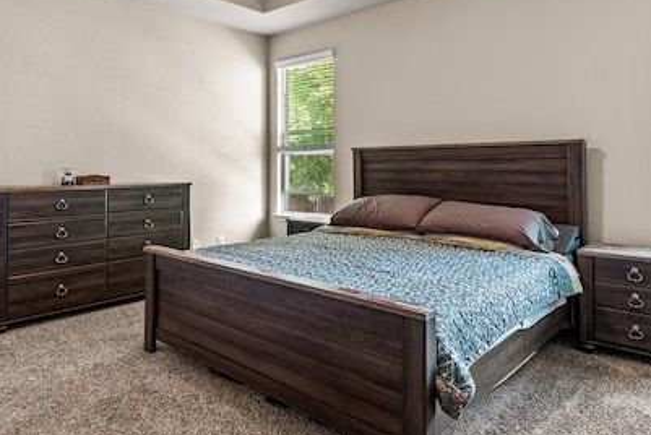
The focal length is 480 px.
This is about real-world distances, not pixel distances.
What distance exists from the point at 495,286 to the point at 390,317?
0.70 metres

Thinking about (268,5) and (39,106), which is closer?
(39,106)

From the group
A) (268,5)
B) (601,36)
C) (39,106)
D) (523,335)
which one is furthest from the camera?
(268,5)

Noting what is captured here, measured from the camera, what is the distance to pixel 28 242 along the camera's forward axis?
10.7ft

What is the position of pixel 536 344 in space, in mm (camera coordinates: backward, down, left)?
(-2583, 647, -1094)

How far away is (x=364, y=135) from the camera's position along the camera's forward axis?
450cm

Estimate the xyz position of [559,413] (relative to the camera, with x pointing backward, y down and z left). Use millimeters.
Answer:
(-2215, 844, -1024)

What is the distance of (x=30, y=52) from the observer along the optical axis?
3.55 m

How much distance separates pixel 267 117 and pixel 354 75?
4.23 feet

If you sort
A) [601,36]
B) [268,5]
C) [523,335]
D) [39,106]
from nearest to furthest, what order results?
[523,335] → [601,36] → [39,106] → [268,5]

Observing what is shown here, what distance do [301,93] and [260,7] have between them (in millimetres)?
1011

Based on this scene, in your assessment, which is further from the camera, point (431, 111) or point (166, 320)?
point (431, 111)

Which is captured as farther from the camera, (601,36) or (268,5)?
(268,5)

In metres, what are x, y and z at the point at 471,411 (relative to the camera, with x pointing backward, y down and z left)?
(-2.21, 0.84, -0.64)

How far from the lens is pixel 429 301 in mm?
1879

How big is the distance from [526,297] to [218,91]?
363 cm

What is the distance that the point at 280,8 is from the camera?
169 inches

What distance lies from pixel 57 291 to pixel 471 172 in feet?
10.2

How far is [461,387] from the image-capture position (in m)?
1.61

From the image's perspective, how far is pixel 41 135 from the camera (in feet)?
12.1

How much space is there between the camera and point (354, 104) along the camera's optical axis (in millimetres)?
4547

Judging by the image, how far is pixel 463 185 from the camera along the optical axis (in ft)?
12.2

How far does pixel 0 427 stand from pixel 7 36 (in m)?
2.74
